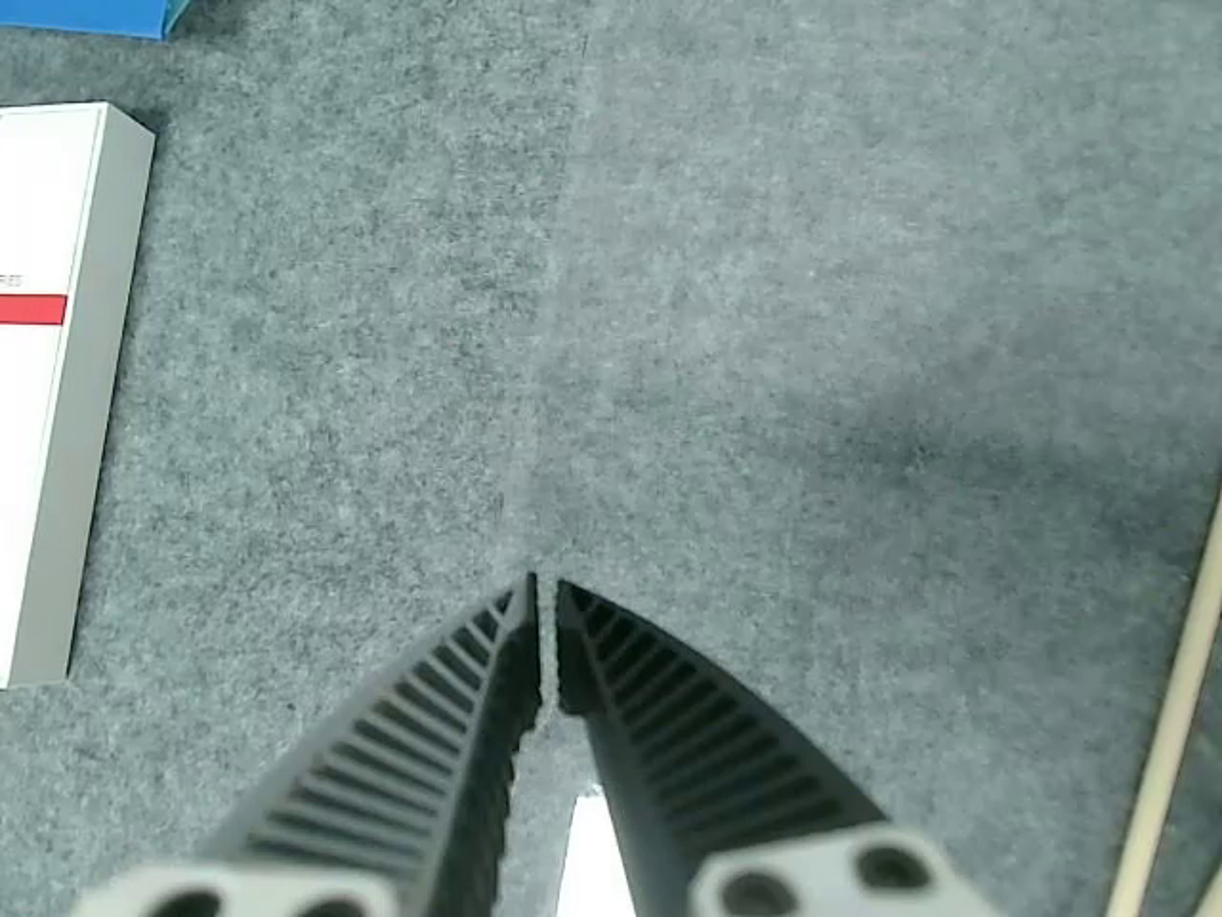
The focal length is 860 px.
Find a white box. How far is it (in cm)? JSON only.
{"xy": [60, 363], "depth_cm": 26.7}
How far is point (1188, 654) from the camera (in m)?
0.200
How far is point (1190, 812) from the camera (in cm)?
19.8
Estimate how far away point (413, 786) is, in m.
0.085
